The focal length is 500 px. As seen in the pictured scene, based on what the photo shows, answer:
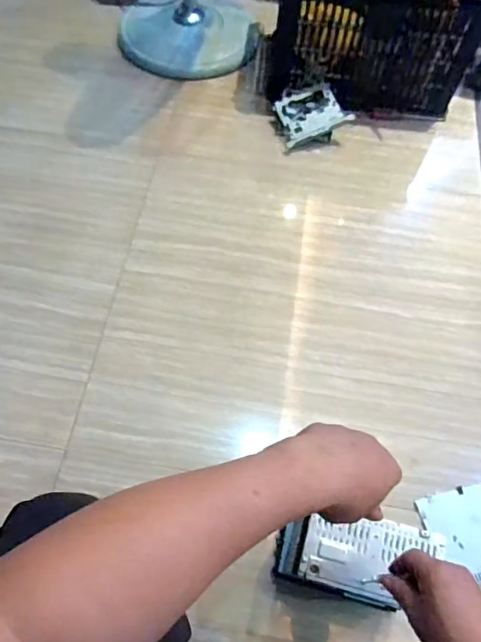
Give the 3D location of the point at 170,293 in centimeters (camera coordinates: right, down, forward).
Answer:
(-15.4, -5.6, 110.4)

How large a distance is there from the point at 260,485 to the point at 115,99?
4.657ft

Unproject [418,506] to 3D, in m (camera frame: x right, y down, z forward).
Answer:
(0.315, 0.328, 0.860)

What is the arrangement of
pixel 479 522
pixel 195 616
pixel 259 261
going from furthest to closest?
pixel 259 261 > pixel 479 522 > pixel 195 616

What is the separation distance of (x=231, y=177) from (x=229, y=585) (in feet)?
3.205

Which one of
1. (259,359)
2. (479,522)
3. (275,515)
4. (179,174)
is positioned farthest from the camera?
(179,174)

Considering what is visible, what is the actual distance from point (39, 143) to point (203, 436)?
949 mm

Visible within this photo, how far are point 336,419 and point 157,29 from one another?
128.4 cm

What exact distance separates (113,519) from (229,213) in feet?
3.450

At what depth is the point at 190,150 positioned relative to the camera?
1.385m

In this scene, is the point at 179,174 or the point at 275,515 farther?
the point at 179,174

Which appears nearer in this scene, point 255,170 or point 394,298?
point 394,298

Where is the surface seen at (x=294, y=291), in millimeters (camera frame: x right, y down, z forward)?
(116, -59, 1112)

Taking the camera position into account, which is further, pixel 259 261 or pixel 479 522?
pixel 259 261

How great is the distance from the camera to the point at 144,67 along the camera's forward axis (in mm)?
1529

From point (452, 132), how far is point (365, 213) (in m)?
0.481

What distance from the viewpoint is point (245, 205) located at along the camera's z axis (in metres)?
1.283

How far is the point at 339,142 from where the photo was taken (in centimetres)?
140.6

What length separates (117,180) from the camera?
1298 mm

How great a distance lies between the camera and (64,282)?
1.106 m

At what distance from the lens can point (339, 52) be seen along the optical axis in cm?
139.9

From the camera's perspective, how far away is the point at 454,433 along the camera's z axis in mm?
938

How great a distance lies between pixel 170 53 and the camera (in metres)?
1.548
